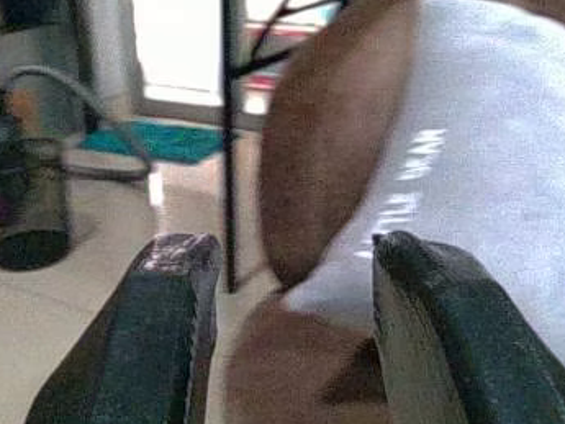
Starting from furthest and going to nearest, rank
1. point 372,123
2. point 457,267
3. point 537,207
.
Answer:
point 372,123 > point 537,207 > point 457,267

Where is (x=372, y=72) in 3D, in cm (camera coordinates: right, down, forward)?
(9.4, -14.4, 69.8)

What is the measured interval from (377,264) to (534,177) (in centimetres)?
46.2

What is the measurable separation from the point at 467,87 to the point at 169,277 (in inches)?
22.21

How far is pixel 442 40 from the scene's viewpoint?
660 millimetres

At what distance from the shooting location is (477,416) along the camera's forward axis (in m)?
0.064

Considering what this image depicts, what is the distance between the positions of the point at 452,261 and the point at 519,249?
433mm

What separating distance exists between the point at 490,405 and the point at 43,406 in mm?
44

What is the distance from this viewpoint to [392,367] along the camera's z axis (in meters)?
0.099

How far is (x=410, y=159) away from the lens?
1.868 feet

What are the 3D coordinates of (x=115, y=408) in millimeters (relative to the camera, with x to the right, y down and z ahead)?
(-15, 18, 61)

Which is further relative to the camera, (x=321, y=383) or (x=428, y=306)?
(x=321, y=383)

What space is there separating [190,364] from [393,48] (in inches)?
26.87

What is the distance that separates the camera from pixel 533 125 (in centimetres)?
56.2

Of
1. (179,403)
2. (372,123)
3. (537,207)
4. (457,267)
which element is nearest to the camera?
(179,403)

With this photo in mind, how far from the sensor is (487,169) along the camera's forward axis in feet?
1.762

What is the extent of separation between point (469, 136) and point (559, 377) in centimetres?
51.8

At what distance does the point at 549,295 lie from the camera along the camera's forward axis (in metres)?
0.479

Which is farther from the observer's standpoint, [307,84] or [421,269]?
[307,84]

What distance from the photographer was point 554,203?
0.516m

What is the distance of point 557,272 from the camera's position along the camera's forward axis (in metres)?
0.487

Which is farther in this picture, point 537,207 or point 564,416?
point 537,207

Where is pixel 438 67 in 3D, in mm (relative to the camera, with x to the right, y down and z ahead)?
(147, -136, 636)
